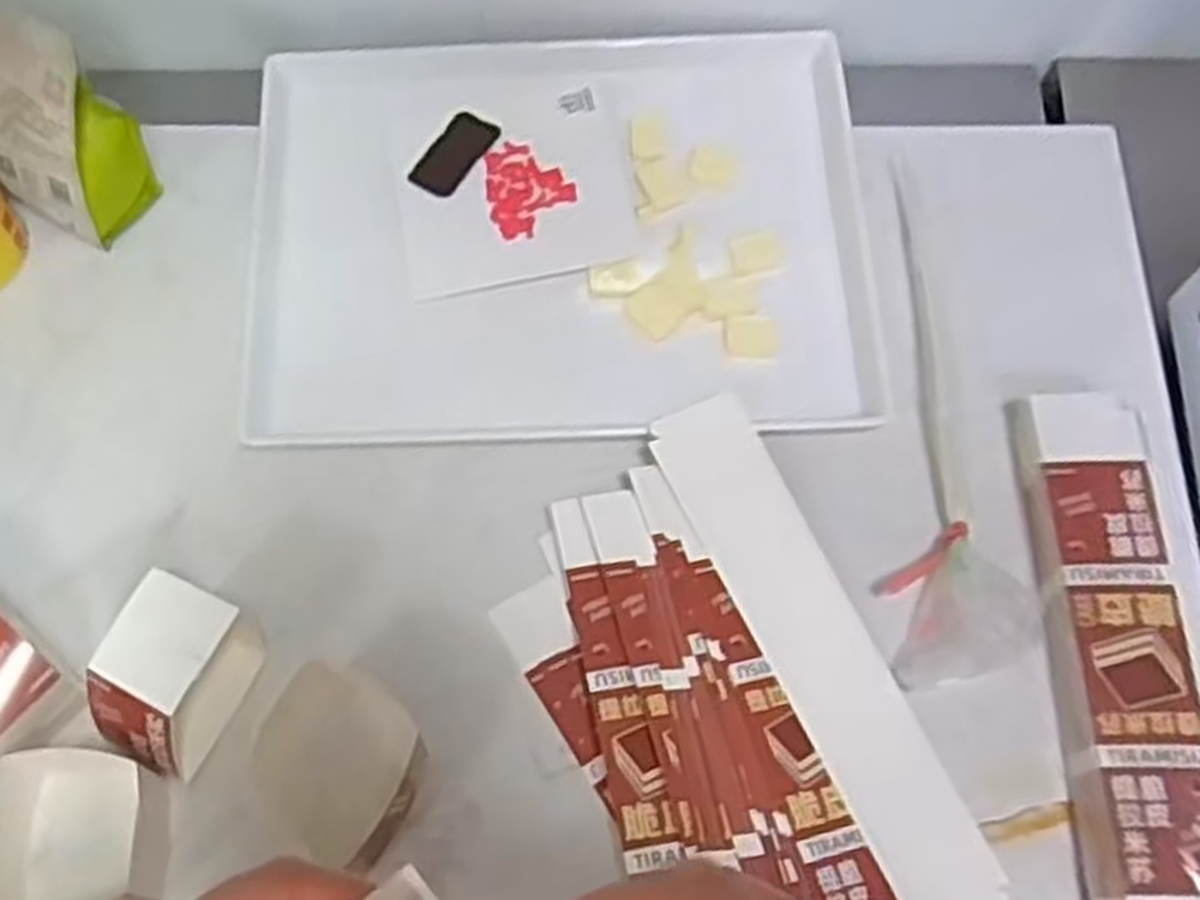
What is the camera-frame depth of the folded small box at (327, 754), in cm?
63.6
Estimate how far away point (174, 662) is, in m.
0.617
